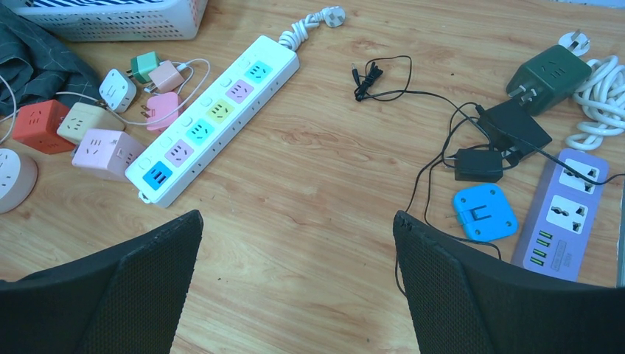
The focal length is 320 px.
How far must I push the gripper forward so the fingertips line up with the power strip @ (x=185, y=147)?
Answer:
The power strip @ (x=185, y=147) lies ahead of the gripper tips, along the gripper axis, by 23.7 centimeters.
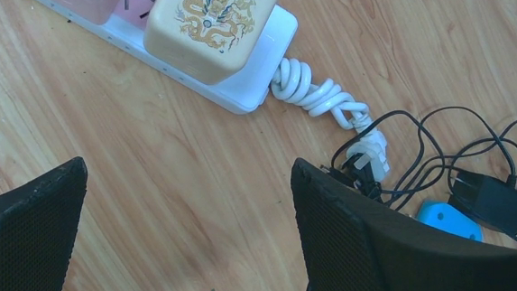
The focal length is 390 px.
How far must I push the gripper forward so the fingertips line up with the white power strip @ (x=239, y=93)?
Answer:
The white power strip @ (x=239, y=93) lies ahead of the gripper tips, along the gripper axis, by 10.1 centimeters.
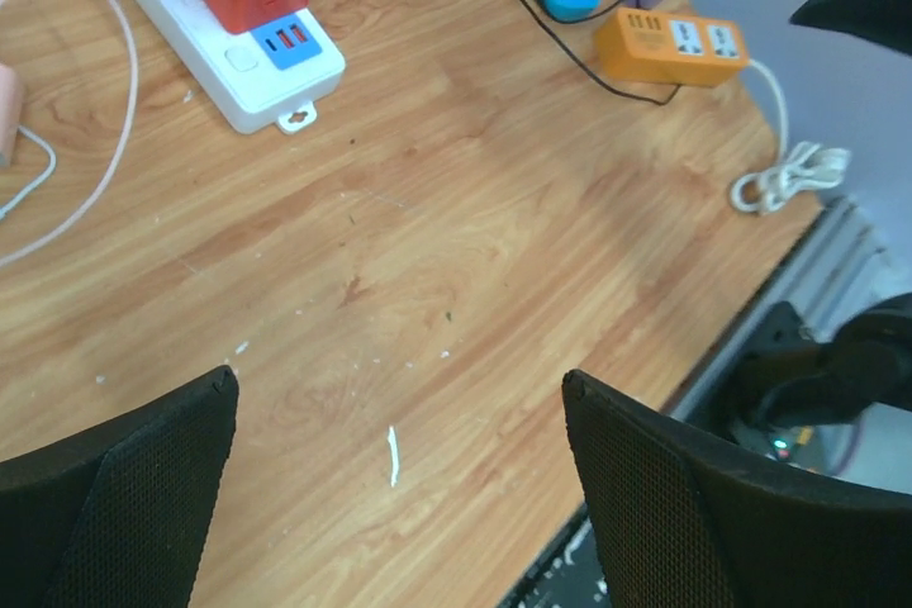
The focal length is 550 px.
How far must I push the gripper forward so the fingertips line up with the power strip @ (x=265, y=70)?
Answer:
The power strip @ (x=265, y=70) lies ahead of the gripper tips, along the gripper axis, by 22.0 centimeters.
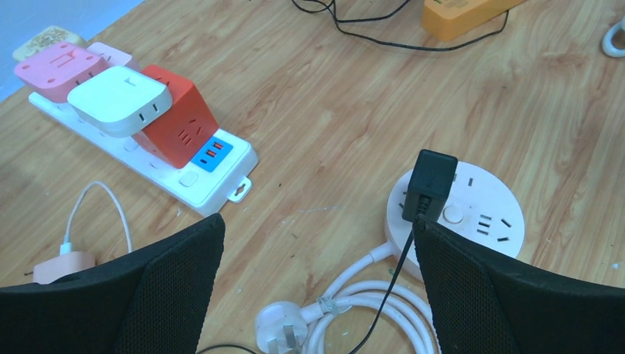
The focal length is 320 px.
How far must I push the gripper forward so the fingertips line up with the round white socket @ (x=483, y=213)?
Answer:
The round white socket @ (x=483, y=213) lies ahead of the gripper tips, along the gripper axis, by 5.6 centimeters.
